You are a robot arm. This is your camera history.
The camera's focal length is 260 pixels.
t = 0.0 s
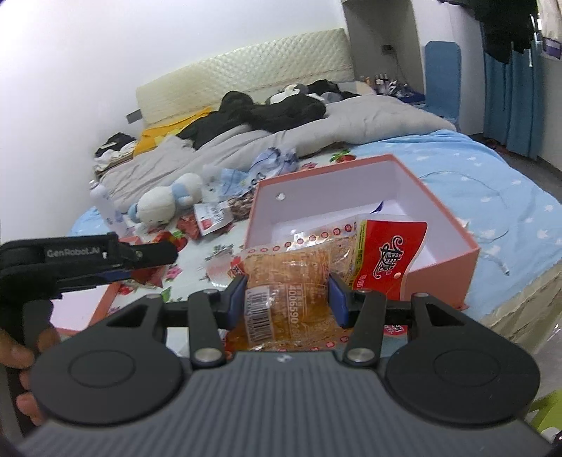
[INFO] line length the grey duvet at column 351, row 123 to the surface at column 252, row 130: 440 millimetres.
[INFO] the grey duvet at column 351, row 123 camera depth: 868 millimetres.
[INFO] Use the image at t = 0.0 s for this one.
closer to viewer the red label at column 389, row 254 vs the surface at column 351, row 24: The red label at column 389, row 254.
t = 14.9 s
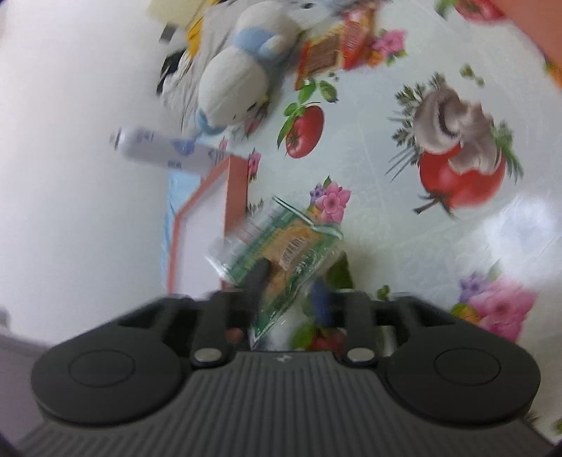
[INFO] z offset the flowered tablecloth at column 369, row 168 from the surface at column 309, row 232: 48 millimetres.
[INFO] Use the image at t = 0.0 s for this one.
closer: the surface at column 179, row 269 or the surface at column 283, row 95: The surface at column 179, row 269.
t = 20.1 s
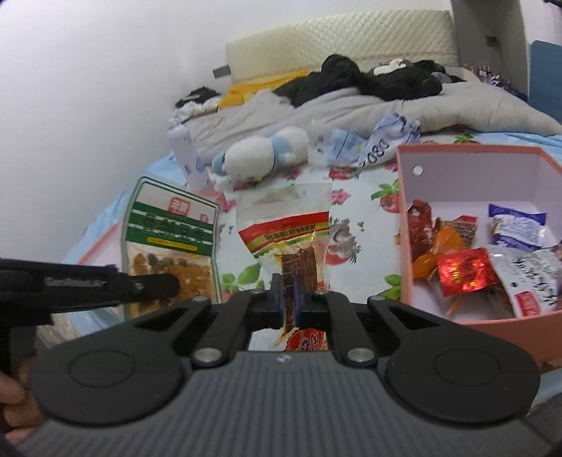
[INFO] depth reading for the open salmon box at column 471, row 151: 354 millimetres.
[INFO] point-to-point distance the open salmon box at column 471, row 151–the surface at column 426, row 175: 96 millimetres.
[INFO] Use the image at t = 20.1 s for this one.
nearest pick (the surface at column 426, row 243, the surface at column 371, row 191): The surface at column 426, row 243.
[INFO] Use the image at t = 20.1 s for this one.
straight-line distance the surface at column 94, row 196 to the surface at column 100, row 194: 49 millimetres.
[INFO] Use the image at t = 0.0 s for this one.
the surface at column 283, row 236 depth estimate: 570 millimetres.
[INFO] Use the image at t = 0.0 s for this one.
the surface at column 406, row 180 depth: 466 millimetres.
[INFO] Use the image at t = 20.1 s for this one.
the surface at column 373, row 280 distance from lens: 340 millimetres.
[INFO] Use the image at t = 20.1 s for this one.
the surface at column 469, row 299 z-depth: 251 millimetres.
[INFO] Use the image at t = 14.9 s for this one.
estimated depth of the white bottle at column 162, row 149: 397 millimetres.
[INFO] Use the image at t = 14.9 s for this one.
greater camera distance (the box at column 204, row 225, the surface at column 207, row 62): The surface at column 207, row 62.
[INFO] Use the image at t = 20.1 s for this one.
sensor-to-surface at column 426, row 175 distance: 410 millimetres.
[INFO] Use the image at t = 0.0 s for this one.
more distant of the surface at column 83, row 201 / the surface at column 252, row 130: The surface at column 83, row 201.
